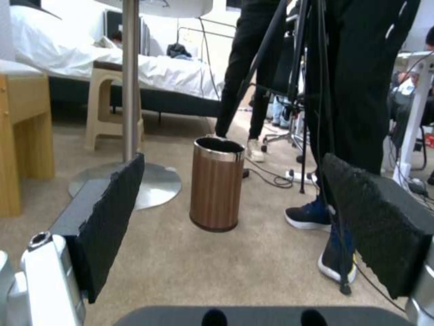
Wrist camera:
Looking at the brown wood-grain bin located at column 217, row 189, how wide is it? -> The brown wood-grain bin located at column 217, row 189 is approximately 220 mm in width.
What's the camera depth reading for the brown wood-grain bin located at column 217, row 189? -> The brown wood-grain bin located at column 217, row 189 has a depth from the camera of 923 mm.
